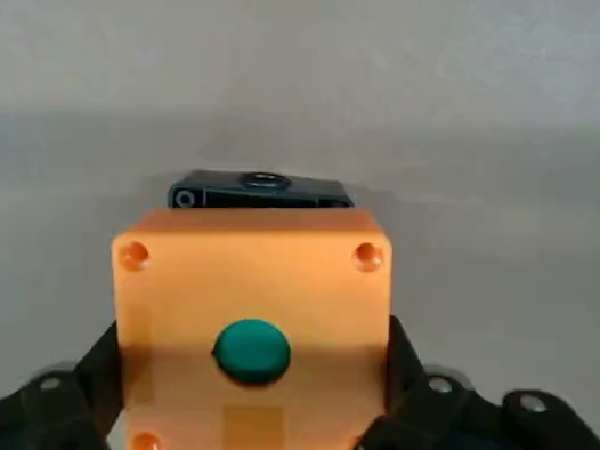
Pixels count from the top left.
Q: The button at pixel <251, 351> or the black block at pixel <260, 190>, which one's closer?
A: button
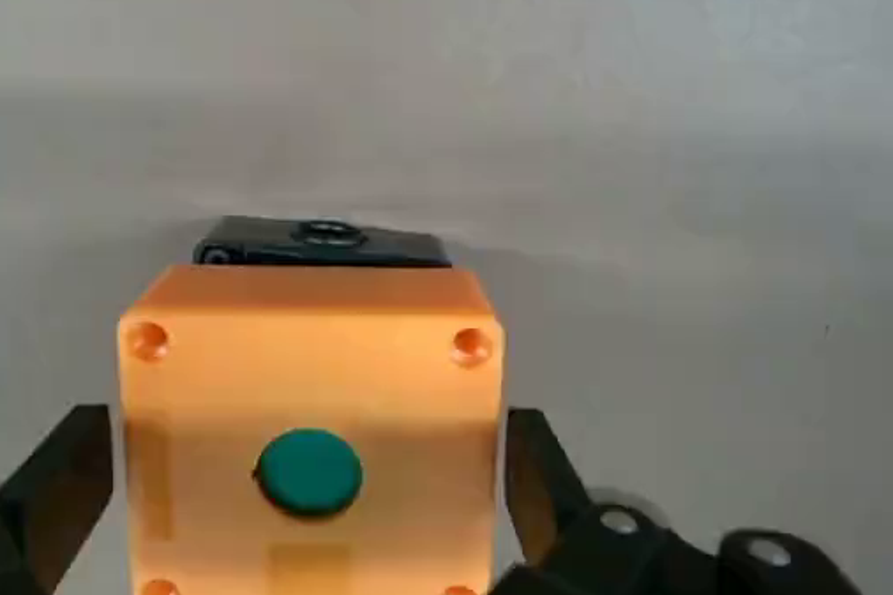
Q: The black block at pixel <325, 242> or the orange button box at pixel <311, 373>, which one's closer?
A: orange button box
